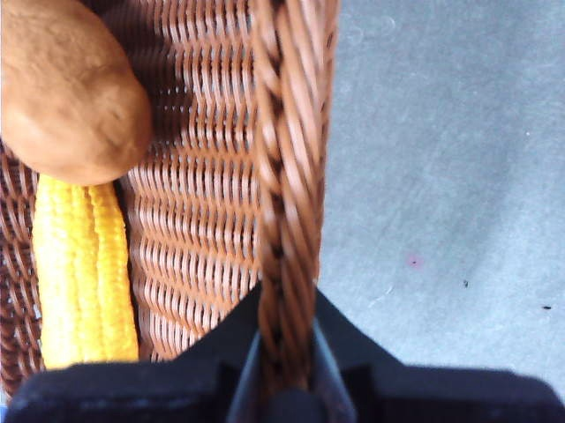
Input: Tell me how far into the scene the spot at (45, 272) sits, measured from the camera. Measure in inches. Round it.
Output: Roughly 7 inches from the viewpoint.
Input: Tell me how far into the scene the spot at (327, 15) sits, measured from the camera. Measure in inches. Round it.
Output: Roughly 3 inches from the viewpoint.
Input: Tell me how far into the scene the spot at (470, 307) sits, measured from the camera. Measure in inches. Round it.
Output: Roughly 11 inches from the viewpoint.
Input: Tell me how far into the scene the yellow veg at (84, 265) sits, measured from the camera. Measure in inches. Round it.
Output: Roughly 7 inches from the viewpoint.
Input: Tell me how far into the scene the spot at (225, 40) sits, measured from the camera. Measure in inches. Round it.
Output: Roughly 6 inches from the viewpoint.
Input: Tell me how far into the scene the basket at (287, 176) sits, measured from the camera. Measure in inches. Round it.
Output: Roughly 4 inches from the viewpoint.
